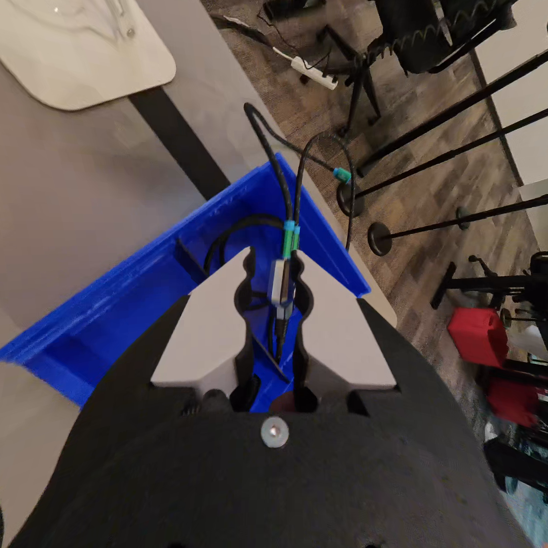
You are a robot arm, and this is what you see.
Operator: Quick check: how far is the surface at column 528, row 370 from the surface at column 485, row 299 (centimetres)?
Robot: 73.6 centimetres.
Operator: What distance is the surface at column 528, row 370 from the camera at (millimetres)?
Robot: 2028 millimetres.
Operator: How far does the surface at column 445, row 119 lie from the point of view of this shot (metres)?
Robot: 1.303 metres.
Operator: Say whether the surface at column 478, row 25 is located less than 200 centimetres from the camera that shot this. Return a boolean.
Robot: True
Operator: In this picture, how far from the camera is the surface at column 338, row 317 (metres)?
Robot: 0.084 metres.
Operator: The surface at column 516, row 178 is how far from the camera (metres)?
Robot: 3.295 metres.
